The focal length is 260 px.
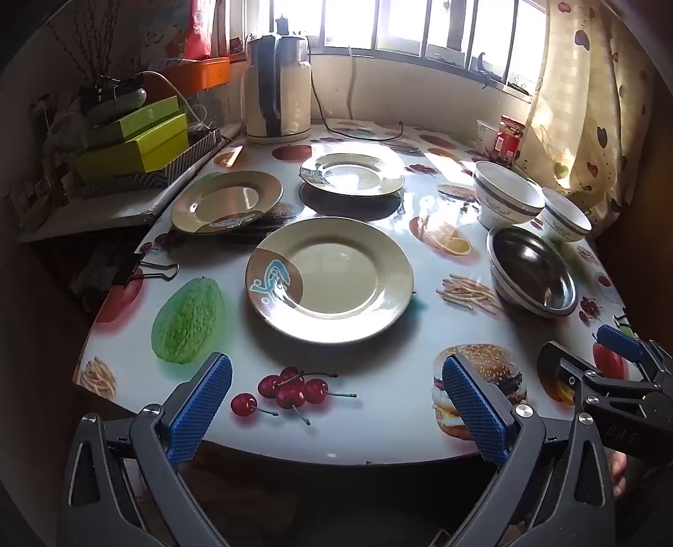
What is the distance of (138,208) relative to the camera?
1.059ft

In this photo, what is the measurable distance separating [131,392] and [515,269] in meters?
0.407

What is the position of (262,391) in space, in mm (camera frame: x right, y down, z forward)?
(-51, 78, 166)

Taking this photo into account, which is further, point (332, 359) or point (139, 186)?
point (139, 186)

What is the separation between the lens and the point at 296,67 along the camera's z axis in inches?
14.27

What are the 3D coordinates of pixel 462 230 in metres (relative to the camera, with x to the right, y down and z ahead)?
(0.165, -0.066, 0.299)

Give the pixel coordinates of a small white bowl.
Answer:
[565, 218]

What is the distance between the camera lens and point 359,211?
0.310 m

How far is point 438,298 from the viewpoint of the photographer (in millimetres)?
227

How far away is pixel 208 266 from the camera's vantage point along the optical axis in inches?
9.53

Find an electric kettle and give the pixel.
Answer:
[278,86]

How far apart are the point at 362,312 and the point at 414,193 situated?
231 millimetres

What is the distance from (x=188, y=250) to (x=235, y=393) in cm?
17.7

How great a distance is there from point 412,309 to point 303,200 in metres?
0.197

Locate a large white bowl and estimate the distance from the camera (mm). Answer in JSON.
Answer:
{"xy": [507, 197], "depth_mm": 238}

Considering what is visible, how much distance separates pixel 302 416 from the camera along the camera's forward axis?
15.6 cm

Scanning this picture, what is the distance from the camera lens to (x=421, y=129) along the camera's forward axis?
626 millimetres

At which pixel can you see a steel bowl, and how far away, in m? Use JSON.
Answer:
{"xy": [533, 272], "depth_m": 0.245}

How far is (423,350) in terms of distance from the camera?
0.630 feet

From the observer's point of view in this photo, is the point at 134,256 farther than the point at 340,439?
Yes

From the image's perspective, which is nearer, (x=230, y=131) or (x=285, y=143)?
(x=285, y=143)
